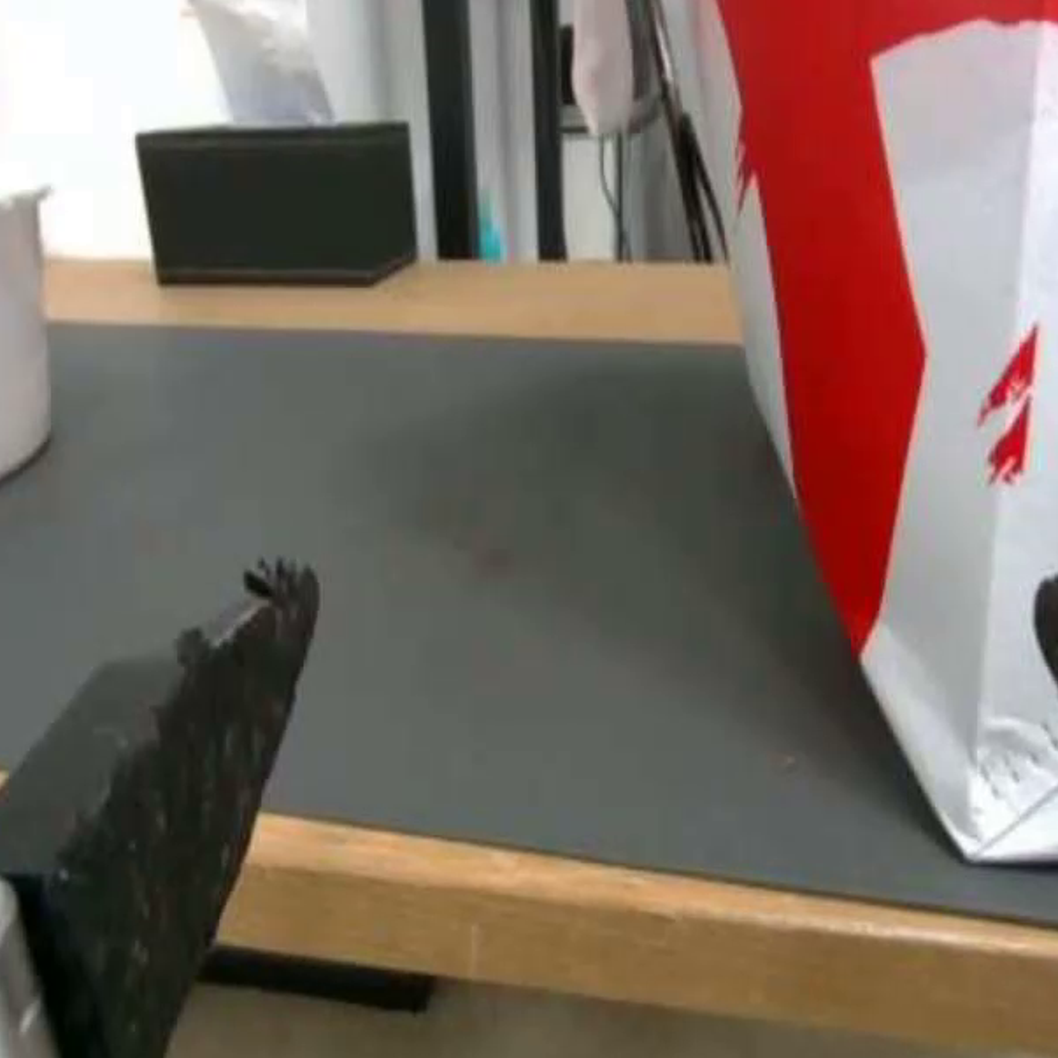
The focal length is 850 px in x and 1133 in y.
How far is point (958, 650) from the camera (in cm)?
19.6
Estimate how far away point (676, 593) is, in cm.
30.9
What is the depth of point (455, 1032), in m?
1.10
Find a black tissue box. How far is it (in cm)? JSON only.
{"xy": [250, 204], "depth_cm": 71.4}
